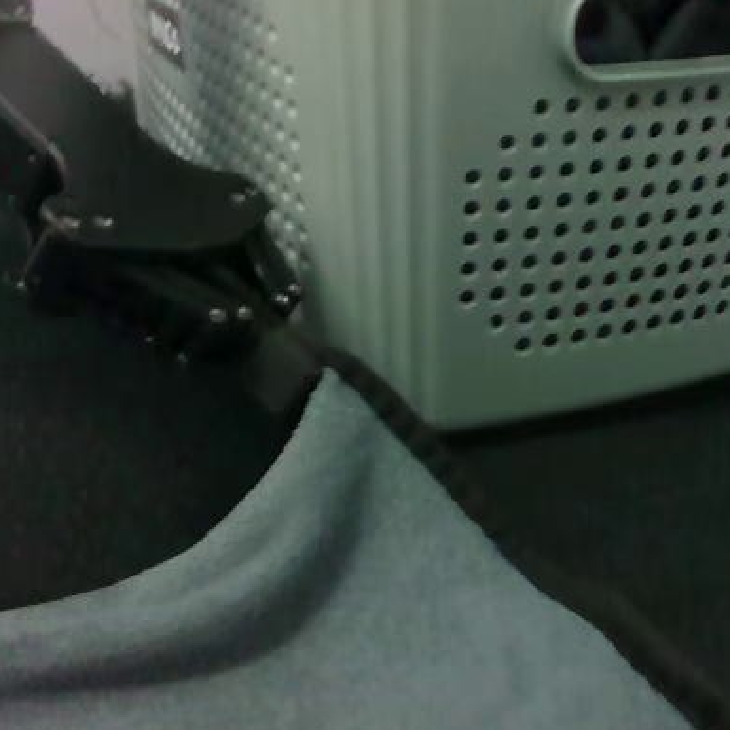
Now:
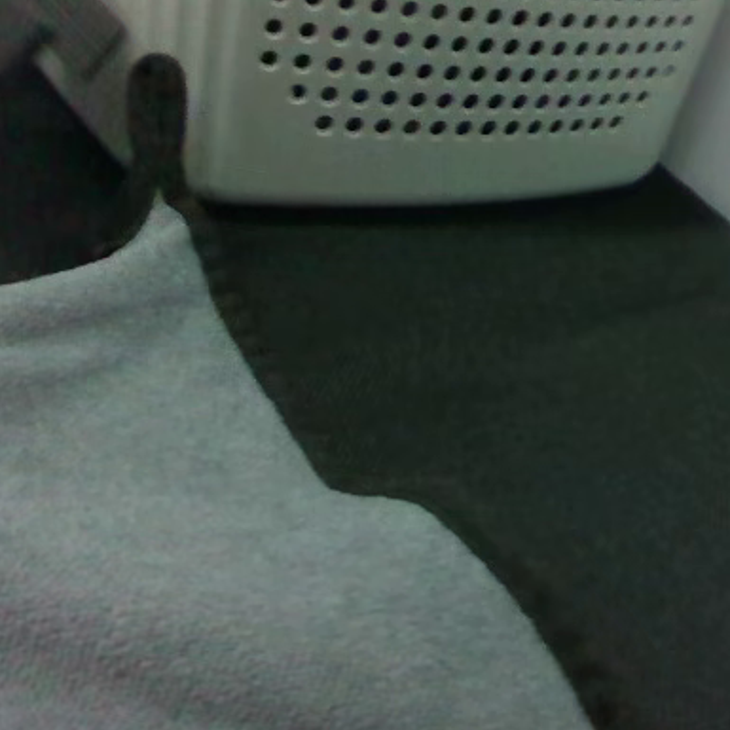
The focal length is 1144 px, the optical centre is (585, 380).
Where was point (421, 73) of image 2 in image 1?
[607, 281]
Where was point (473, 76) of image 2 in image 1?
[655, 274]
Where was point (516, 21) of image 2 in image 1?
[690, 216]
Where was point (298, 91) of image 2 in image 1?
[496, 321]
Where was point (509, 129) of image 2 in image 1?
[696, 314]
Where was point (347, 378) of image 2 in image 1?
[579, 596]
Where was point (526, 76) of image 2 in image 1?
[706, 263]
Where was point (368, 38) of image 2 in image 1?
[554, 261]
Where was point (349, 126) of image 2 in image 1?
[547, 342]
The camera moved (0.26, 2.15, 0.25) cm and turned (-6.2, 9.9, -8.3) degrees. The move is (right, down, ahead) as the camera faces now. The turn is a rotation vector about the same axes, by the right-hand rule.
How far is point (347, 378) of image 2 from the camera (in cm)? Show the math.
In image 1: (579, 596)
Lens distortion: small
Without the rotation = (579, 596) rotated by (6.2, -9.9, 8.3) degrees = (359, 455)
Parallax in y = 455 − 378 = 77 px
Pixels from centre = 455 − 380 = 75 px
Depth = (focal length × move down − pixels from centre × move ahead) / parallax = (1144 × 2.15 − 75 × 0.25) / 77 = (2459.6 − 18.75) / 77 = 2440.85 / 77 = 31.7 cm
